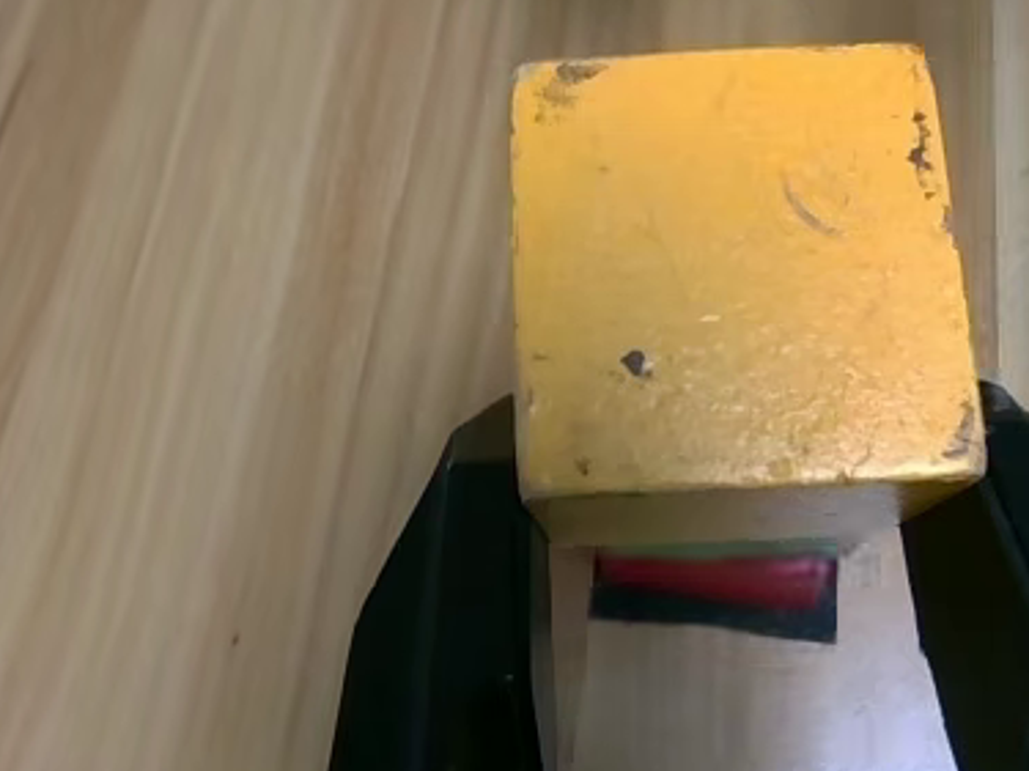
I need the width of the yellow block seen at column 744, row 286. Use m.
0.041 m
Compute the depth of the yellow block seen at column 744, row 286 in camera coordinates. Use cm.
9.8 cm
